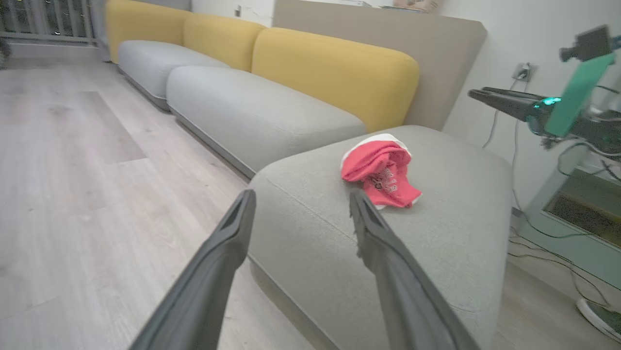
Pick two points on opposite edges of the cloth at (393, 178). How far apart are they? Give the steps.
Real size: about 16.8 cm
Edge pixels: (355, 145), (417, 199)
Apparent size = sqrt((417 - 355)^2 + (199 - 145)^2) = 82 px
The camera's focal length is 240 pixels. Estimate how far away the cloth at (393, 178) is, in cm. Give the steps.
Distance = focal length * real size / apparent size = 240 * 16.8 / 82 = 49.2 cm
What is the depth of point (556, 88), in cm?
106.0
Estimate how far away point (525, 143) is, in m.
1.22
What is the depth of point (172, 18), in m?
2.29
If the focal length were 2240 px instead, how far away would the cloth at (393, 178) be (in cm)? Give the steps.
Distance = focal length * real size / apparent size = 2240 * 16.8 / 82 = 458.9 cm
